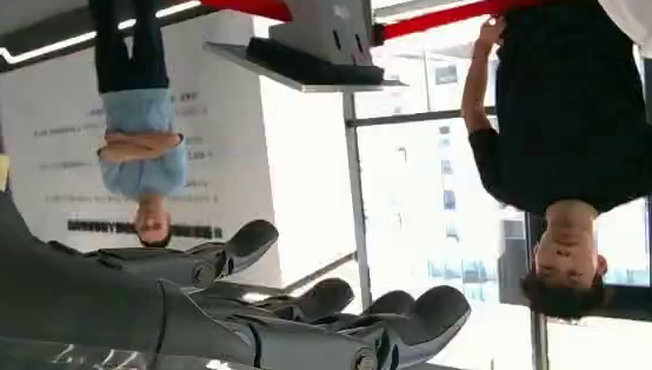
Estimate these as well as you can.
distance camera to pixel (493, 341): 372 centimetres.
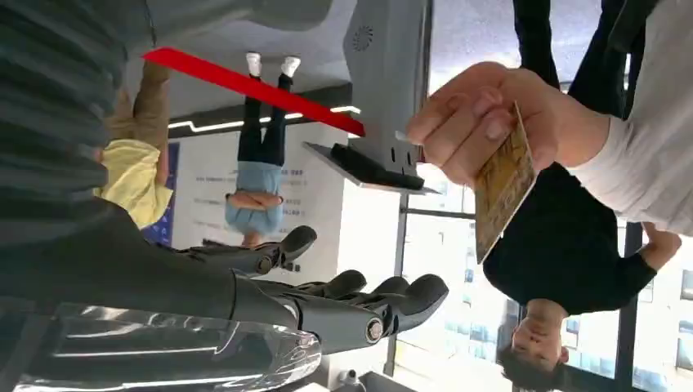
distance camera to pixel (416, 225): 394 centimetres.
